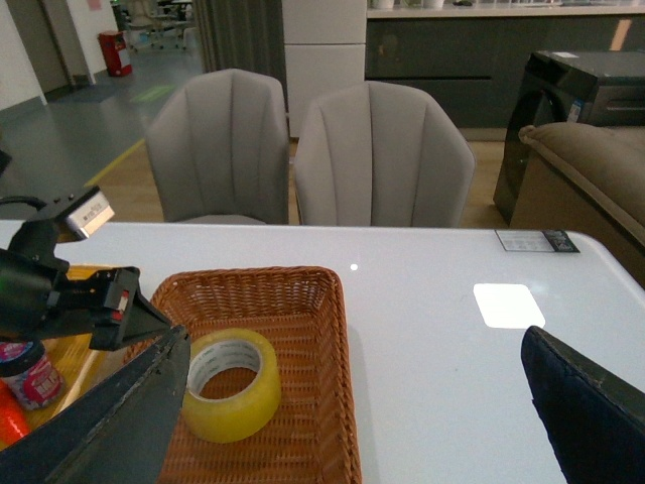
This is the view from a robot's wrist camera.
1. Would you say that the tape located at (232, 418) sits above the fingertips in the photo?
no
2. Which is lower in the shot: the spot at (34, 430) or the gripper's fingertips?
the spot at (34, 430)
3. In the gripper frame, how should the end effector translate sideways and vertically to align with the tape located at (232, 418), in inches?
left by 3.8 inches, down by 10.4 inches
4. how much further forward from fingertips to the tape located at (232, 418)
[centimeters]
17.3 centimeters
